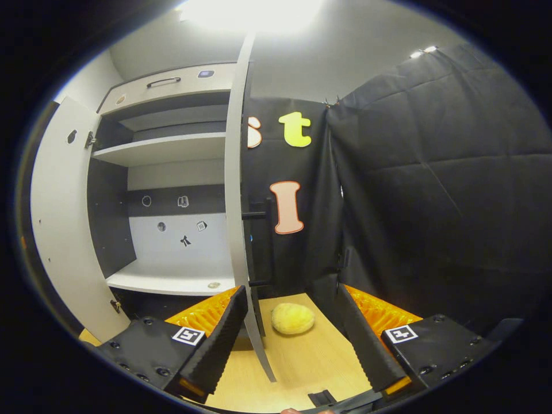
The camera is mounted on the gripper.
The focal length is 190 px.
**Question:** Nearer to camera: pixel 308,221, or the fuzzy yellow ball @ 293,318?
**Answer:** The fuzzy yellow ball @ 293,318.

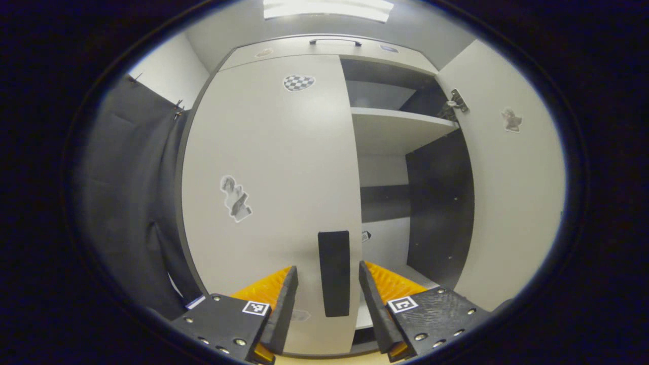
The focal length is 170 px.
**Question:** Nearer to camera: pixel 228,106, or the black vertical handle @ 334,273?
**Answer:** The black vertical handle @ 334,273.

